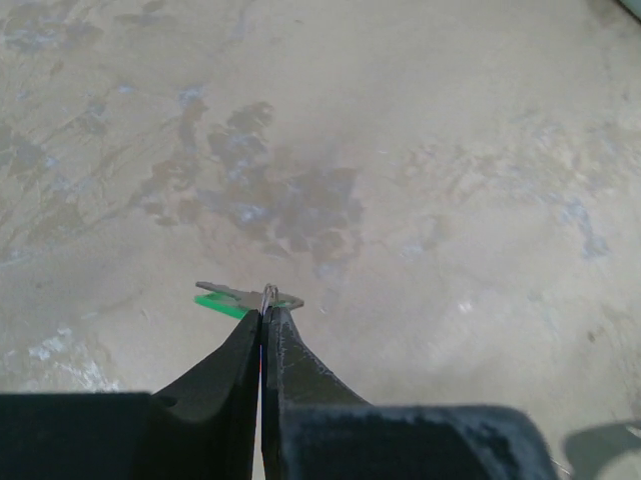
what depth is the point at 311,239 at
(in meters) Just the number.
0.331
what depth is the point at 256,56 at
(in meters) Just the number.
0.343
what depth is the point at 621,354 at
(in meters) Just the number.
0.384
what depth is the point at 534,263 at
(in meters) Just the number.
0.376
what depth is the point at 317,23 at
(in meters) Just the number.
0.361
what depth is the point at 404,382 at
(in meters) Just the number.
0.332
